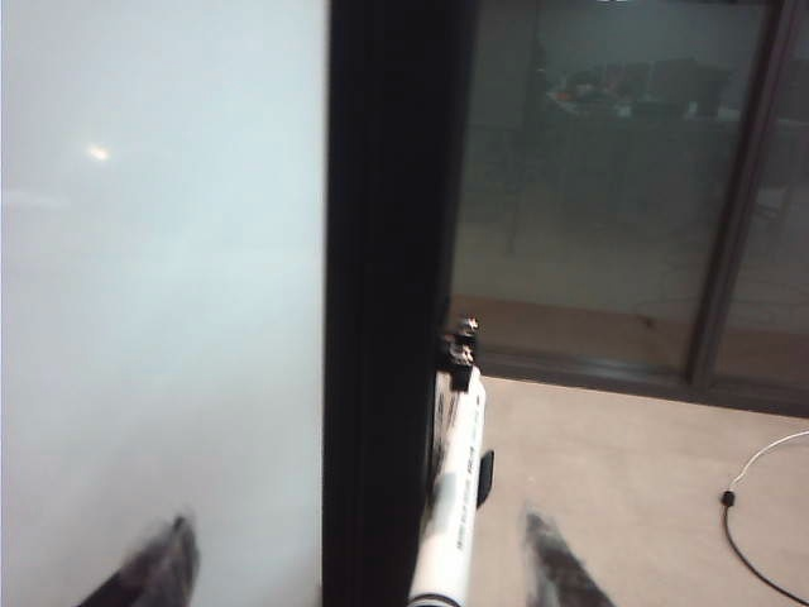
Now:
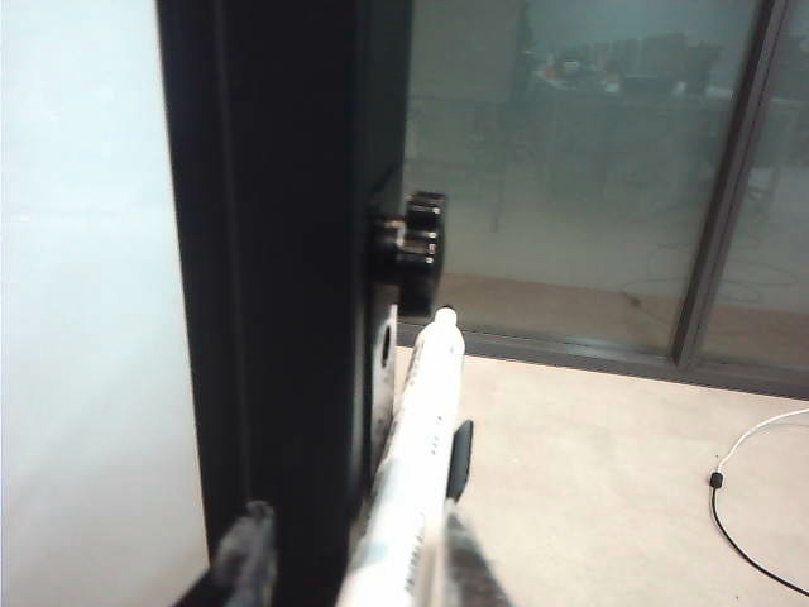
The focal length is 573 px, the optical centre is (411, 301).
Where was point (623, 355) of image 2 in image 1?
[637, 373]
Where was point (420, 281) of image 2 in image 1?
[462, 373]
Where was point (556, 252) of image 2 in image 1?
[570, 272]
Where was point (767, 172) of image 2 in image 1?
[780, 192]
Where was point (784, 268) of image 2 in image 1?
[796, 288]
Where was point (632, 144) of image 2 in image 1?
[644, 168]
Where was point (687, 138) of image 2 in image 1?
[697, 162]
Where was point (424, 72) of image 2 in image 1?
hidden
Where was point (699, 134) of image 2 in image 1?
[710, 158]
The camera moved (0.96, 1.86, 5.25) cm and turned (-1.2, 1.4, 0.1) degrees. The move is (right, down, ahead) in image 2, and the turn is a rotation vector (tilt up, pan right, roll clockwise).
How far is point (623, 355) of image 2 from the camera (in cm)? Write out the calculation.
Match in image 1: (637, 373)
Lens distortion: small
Corrected for the turn = (637, 373) rotated by (1.2, -1.4, -0.1) degrees = (621, 360)
Shift in y = 360 - 355 = 5 px, too small to triangulate
Estimated depth ≈ 186.8 cm
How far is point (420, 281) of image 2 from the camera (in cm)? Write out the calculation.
Match in image 1: (462, 373)
Lens distortion: small
Corrected for the turn = (462, 373) rotated by (1.2, -1.4, -0.1) degrees = (448, 361)
Shift in y = 361 - 281 = 80 px
Pixels from centre = 361 - 301 = 60 px
Depth = (focal length · move down - pixels from centre · move ahead) / shift = (573 · 1.86 - 60 · 5.25) / 80 = (1065.78 - 315) / 80 = 750.78 / 80 = 9.4 cm
